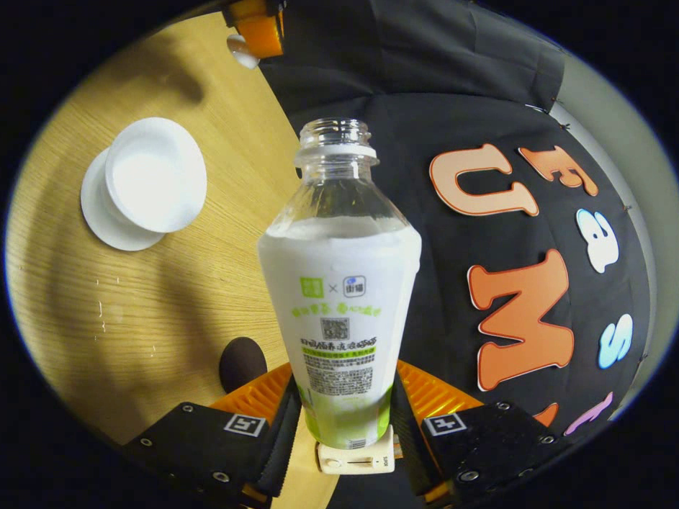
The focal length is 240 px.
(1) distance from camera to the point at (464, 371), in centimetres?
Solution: 37.7 centimetres
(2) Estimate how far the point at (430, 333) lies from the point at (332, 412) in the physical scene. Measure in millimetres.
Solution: 406 millimetres
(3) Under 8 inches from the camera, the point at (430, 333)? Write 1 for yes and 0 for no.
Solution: 0
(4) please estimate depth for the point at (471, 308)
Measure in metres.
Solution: 0.417 metres
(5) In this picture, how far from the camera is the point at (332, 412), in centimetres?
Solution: 9.1 centimetres
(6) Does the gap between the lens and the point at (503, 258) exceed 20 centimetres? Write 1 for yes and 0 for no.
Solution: 1
